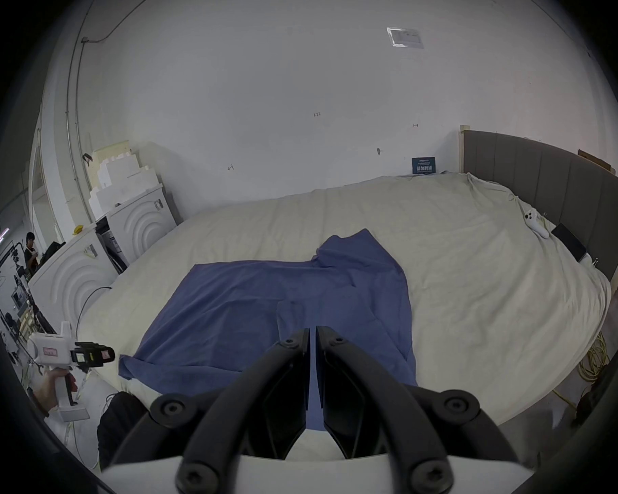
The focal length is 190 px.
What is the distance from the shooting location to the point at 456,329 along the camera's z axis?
0.26 metres

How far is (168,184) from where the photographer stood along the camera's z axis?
1292 mm

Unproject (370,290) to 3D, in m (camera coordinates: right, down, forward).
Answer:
(0.123, 0.087, 0.372)

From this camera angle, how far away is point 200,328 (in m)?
0.37

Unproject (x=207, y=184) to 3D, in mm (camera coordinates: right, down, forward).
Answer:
(-764, -463, 1278)

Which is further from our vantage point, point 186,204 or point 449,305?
point 186,204

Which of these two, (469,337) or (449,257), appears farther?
(449,257)

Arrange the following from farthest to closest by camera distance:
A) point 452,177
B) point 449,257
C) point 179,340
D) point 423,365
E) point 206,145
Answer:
point 206,145
point 452,177
point 449,257
point 179,340
point 423,365

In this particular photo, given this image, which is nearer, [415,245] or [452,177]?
[415,245]

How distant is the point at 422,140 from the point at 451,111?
32.6 cm

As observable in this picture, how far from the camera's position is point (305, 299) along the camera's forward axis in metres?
0.39

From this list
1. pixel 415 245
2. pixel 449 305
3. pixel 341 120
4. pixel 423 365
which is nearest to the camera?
pixel 423 365

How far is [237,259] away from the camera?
60.2cm

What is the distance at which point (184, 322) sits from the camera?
0.39 m

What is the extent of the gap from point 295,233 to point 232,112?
0.99m

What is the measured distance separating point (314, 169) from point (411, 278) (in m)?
0.98

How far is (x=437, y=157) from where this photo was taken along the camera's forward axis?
1.01 meters

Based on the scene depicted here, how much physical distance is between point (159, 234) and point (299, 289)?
131.2cm

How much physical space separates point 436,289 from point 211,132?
1.47 meters

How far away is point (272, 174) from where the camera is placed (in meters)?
1.21

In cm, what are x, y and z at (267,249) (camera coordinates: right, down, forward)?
(-13.3, 0.8, 61.4)

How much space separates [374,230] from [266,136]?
94.3 centimetres

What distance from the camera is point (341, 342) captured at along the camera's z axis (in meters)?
0.08
